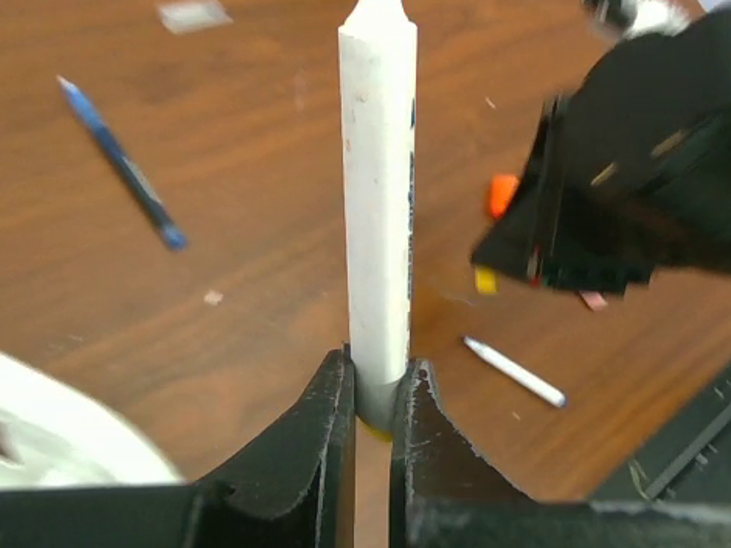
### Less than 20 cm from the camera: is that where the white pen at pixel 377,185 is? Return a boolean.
True

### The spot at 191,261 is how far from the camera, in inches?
14

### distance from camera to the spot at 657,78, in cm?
17

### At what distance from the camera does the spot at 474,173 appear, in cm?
46

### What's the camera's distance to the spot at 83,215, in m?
0.35

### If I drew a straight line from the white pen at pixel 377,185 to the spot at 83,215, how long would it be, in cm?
29

